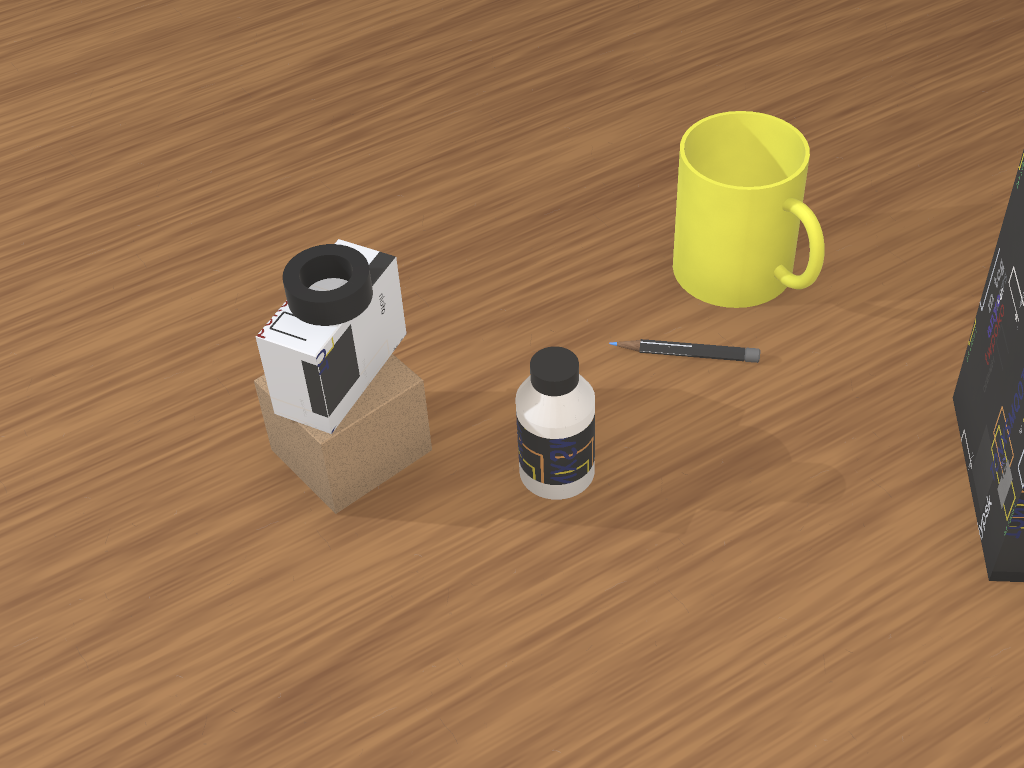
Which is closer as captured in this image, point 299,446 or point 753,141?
point 299,446

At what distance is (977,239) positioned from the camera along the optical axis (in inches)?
41.38

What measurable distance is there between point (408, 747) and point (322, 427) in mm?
200

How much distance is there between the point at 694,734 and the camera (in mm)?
775

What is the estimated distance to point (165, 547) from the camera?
2.887ft

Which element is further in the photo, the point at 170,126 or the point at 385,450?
the point at 170,126

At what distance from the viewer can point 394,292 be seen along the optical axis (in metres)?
0.868

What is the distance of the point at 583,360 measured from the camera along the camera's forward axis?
97.9 cm

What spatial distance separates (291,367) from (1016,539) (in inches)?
17.26

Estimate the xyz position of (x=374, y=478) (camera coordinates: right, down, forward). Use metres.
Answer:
(-0.090, 0.062, 0.899)

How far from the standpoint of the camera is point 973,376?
0.886 meters

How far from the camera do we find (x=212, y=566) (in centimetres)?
86.8

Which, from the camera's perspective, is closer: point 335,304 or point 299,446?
point 335,304

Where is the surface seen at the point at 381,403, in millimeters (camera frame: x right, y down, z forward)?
(-82, 12, 863)

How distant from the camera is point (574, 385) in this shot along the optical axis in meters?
0.838

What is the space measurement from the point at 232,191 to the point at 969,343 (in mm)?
591

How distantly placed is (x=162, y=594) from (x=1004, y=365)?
530mm
